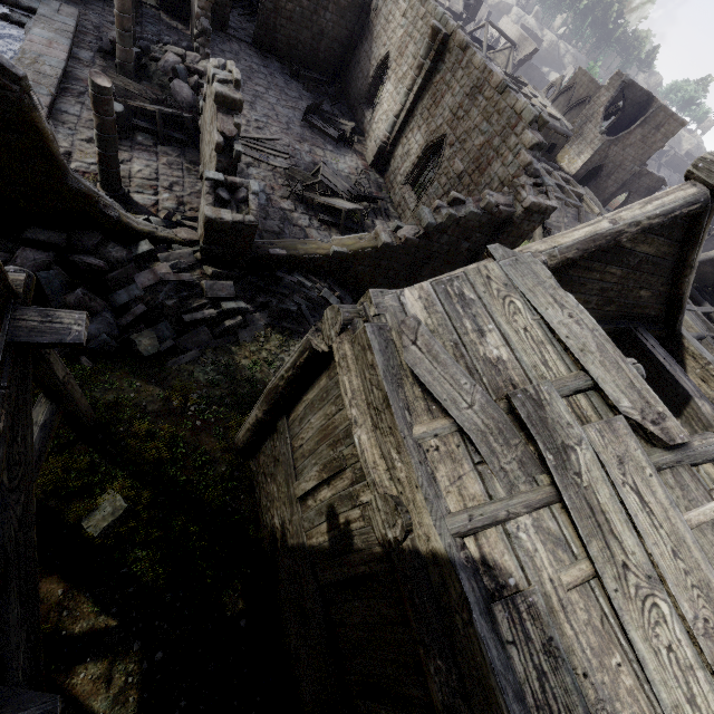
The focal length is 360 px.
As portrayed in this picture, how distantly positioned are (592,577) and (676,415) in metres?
5.71

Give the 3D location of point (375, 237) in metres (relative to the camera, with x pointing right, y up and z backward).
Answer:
(0.65, 4.24, -12.63)

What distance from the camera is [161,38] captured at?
1827cm

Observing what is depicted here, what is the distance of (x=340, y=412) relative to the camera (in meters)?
4.68

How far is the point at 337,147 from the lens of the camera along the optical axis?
1981 cm

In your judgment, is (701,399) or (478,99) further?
(478,99)

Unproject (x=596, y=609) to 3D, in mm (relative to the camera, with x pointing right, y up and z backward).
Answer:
(1892, -1998, -2822)

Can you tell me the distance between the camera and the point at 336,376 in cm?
484

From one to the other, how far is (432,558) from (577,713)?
1.31m

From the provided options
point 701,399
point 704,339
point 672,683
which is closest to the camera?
point 672,683

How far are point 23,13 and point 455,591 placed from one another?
24.9 m

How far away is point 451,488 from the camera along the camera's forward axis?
11.1 ft

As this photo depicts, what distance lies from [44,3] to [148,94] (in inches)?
264

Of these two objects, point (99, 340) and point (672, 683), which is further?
point (99, 340)

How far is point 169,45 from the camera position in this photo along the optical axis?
16312 mm

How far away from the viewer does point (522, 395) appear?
3479mm

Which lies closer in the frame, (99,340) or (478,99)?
(99,340)

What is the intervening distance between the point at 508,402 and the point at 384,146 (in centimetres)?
1970

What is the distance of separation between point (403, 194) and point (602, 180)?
32365mm

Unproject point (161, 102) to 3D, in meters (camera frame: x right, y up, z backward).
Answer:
(-8.11, 10.55, -14.78)

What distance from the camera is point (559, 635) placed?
9.06ft

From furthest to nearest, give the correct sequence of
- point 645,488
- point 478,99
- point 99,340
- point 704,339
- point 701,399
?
point 704,339, point 478,99, point 99,340, point 701,399, point 645,488

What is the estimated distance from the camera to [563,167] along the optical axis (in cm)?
3841
